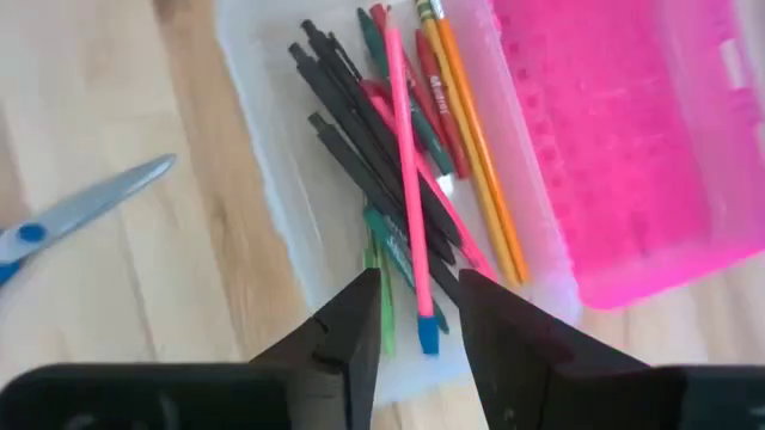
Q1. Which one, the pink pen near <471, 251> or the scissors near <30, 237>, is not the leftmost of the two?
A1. The pink pen

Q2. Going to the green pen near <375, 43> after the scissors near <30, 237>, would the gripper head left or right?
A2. Right

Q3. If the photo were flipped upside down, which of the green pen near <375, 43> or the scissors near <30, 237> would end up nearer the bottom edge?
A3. The green pen

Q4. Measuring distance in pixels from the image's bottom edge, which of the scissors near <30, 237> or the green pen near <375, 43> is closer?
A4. The scissors

